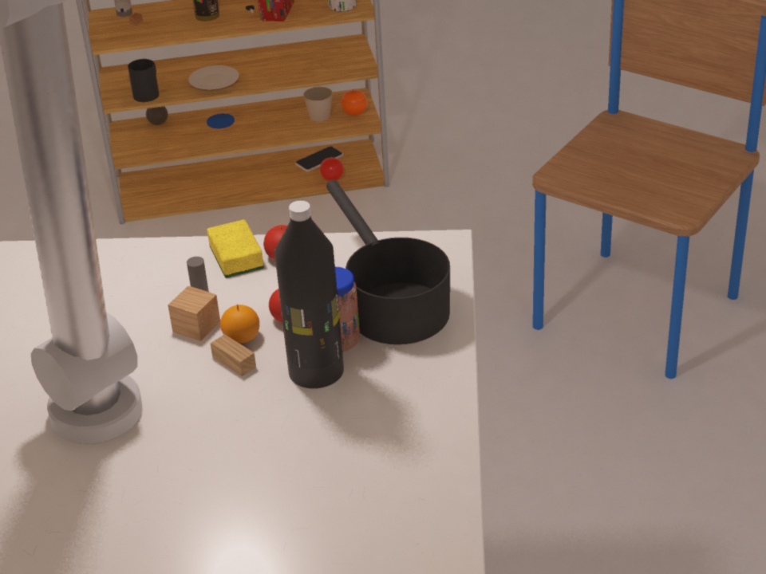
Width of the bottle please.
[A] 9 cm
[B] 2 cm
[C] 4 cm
A

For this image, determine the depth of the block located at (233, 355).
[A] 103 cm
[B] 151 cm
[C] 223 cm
C

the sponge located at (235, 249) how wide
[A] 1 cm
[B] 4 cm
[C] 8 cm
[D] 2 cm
C

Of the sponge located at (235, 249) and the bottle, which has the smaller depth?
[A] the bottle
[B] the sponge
A

